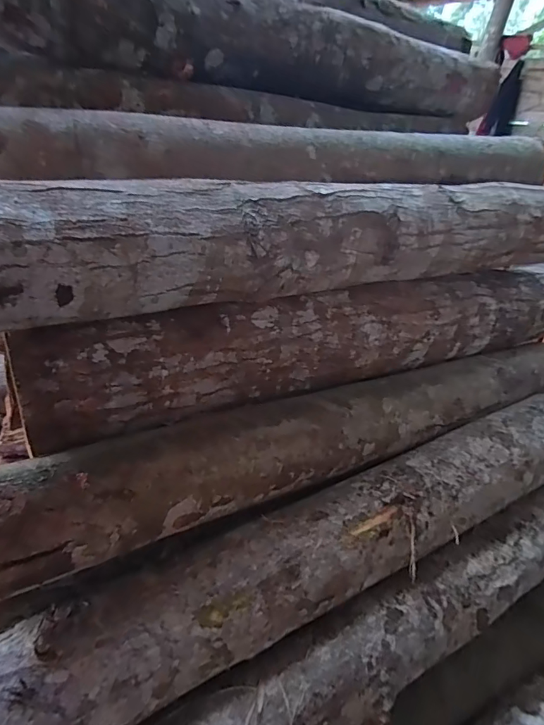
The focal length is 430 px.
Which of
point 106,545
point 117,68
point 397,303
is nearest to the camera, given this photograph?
point 106,545

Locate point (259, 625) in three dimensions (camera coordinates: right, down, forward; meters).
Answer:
(-0.016, 0.264, 0.443)

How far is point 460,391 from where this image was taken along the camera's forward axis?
771 mm

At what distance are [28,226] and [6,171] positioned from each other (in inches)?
6.16

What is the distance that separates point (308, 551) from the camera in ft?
1.619

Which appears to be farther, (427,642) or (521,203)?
(521,203)

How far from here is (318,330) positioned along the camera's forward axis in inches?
25.46

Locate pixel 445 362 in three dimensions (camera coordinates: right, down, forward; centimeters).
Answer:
(31.2, -0.3, 83.1)

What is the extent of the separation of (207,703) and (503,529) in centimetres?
46.7

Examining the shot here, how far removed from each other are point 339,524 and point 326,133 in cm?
58.5

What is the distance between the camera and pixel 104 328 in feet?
1.581

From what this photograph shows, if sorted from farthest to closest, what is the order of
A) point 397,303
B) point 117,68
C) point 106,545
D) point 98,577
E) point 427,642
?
point 397,303 → point 117,68 → point 427,642 → point 98,577 → point 106,545

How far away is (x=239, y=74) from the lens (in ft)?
2.272

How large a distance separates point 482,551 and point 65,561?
53.5 cm

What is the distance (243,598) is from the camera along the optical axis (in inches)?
17.39

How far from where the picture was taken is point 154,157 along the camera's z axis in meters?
0.522

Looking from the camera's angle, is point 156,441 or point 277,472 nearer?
point 156,441

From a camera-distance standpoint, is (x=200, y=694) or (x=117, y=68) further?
(x=117, y=68)

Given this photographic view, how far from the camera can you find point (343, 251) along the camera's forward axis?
1.887 ft

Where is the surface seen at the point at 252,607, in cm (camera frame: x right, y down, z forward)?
(-2.3, 24.6, 44.2)

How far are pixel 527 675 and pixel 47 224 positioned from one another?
0.843 metres

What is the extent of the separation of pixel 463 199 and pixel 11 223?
655mm

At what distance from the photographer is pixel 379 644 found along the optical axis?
0.498 m
